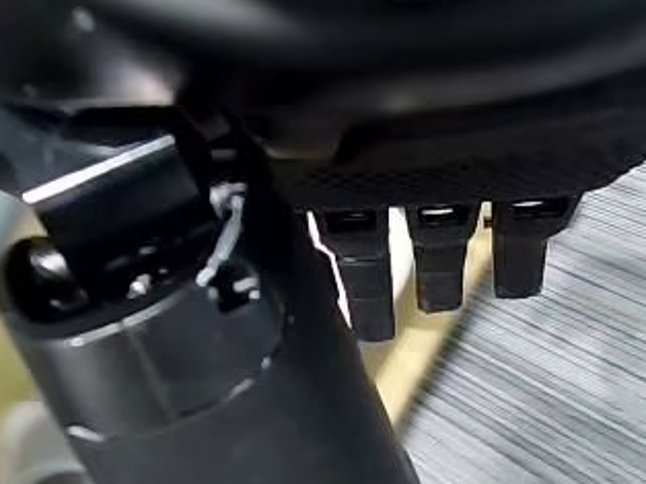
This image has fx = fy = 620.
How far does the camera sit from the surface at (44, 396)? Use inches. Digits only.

2.5

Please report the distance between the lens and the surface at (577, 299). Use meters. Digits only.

0.596

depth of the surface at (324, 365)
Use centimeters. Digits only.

6.7

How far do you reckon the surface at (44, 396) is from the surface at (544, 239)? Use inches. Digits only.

4.0

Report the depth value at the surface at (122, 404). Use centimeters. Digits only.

6.0

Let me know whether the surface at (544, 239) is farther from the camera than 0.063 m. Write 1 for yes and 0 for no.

1

